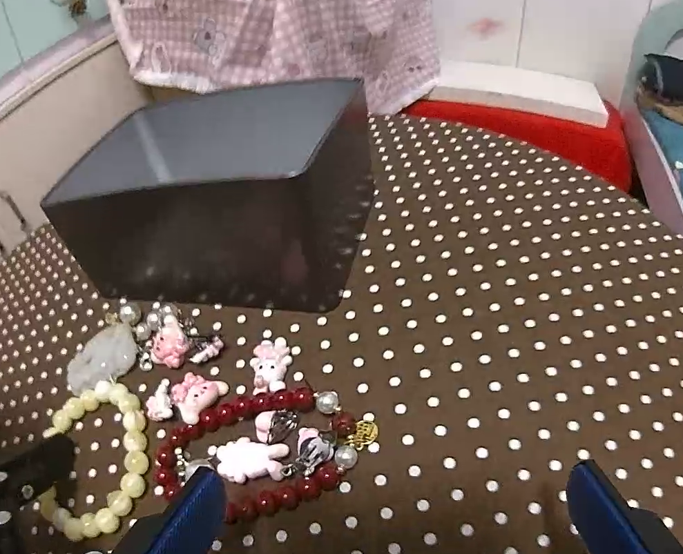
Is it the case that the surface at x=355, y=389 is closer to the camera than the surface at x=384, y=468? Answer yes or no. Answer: No.
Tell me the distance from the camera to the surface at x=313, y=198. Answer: Around 14.6 centimeters.
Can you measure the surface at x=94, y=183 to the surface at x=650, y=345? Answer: Around 25.9 centimeters.
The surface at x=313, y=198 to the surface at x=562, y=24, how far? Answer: Around 146.0 centimeters.
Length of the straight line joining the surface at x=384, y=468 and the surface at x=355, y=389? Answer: Around 3.3 centimeters.
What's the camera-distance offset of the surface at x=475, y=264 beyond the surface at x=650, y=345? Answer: Around 4.5 centimeters.
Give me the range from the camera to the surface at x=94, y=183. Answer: Around 17.4 centimeters.
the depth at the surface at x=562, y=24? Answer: Around 110.3 centimeters.
